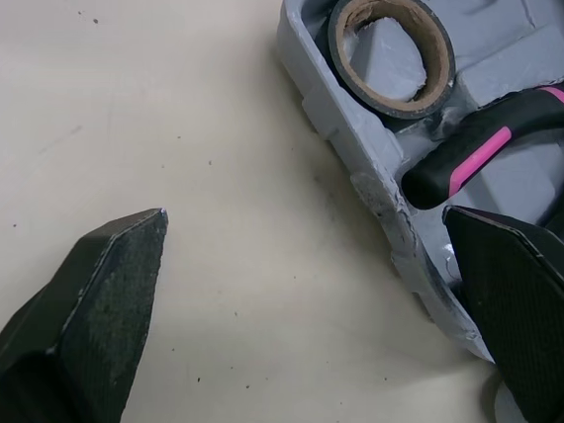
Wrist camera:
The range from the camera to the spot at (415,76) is 117 mm.
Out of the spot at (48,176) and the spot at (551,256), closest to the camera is the spot at (551,256).
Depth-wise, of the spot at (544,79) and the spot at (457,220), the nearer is the spot at (457,220).
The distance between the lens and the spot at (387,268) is 117 mm.
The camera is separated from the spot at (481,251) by 82 mm.
